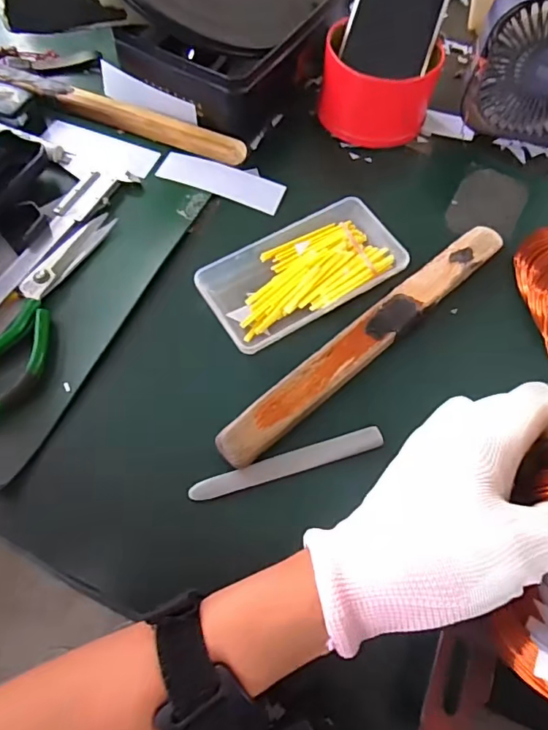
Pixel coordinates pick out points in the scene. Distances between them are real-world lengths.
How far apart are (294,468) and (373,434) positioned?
59 millimetres

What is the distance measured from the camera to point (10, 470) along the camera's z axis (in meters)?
0.321

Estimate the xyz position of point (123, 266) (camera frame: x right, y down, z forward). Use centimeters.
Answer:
(-12.0, -7.9, 39.7)

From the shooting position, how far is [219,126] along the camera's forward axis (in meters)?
0.441

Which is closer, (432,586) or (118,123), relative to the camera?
(432,586)

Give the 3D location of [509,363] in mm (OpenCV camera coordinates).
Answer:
(164, -1, 349)

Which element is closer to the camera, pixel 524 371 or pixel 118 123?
pixel 524 371

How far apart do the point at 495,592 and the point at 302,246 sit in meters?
0.279

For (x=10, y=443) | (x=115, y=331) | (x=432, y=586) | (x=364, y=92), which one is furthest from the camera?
(x=364, y=92)

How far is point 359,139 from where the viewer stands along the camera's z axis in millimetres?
462

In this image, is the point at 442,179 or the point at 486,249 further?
the point at 442,179

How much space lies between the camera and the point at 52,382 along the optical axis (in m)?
0.350

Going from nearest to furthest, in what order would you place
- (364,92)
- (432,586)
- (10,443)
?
(432,586), (10,443), (364,92)

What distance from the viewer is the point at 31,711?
0.690ft

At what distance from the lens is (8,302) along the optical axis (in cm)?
37.3

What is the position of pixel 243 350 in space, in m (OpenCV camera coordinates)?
(-0.021, -0.011, 0.354)

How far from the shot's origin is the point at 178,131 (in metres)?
0.435

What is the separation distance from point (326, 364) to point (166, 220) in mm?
187

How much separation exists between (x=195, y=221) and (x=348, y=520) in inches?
11.15

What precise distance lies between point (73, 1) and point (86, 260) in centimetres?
19.3

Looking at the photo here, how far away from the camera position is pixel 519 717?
0.820 feet

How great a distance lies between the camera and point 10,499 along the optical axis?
0.321 m

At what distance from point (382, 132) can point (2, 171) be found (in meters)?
0.339
